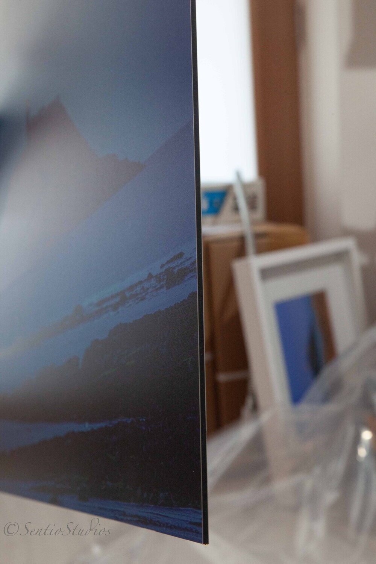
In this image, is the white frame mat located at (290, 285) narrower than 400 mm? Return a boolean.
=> true
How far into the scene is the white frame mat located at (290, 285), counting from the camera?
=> approx. 149.3 cm
